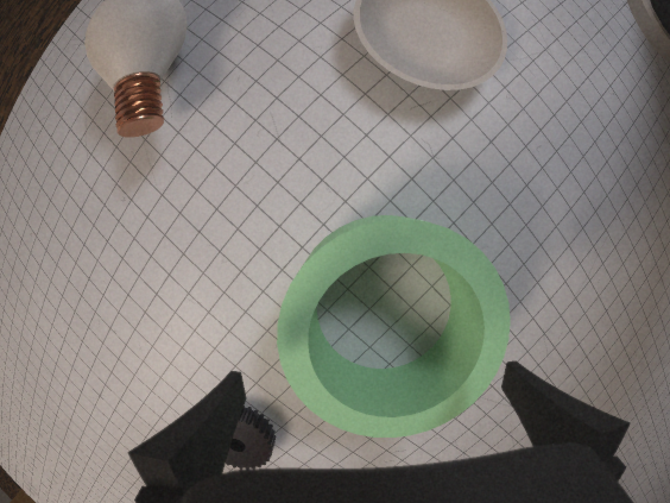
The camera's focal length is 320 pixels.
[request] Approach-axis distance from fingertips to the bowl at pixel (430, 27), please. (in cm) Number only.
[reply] 7.2
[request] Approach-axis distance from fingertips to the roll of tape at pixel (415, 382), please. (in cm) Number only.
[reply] 4.5
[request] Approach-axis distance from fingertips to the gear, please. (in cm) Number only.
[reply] 4.8
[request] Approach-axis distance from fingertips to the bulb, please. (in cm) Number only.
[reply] 2.9
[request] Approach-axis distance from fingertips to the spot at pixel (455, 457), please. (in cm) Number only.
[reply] 6.3
